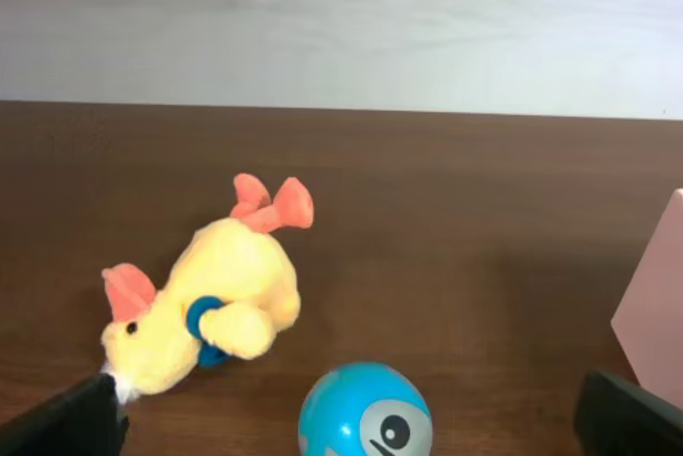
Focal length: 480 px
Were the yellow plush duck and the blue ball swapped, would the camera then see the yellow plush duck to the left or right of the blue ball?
Right.
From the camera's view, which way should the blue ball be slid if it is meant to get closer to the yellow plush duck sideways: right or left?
Left.
